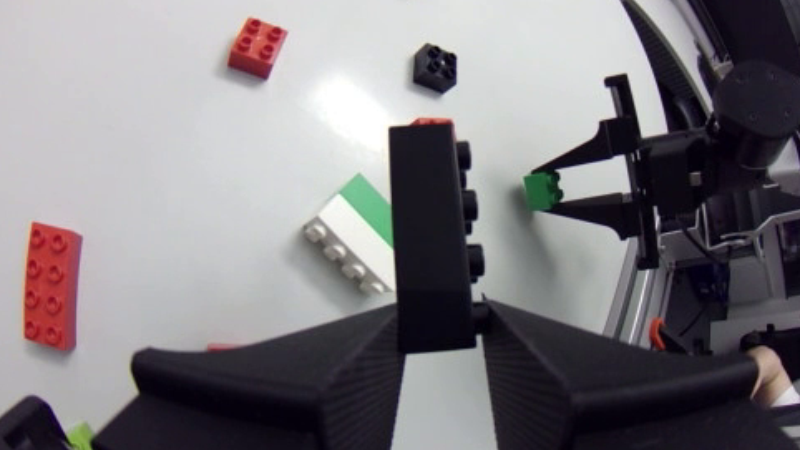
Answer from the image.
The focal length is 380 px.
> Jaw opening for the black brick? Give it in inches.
0.9 inches.
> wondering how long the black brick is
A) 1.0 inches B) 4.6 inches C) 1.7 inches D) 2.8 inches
D
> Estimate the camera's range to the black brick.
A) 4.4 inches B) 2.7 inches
A
